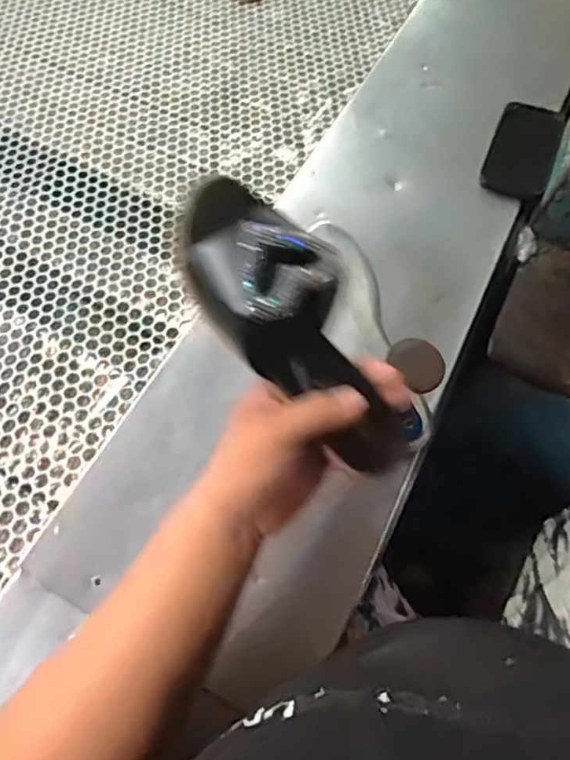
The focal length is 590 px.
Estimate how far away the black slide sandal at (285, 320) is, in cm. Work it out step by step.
Opposite edges: (189, 198), (409, 450)
Physical size ≈ 21.6 cm
Apparent size = √((409 − 189)² + (450 − 198)²) = 335 px
Depth = focal length × physical size / apparent size = 590 × 21.6 / 335 = 38.0 cm
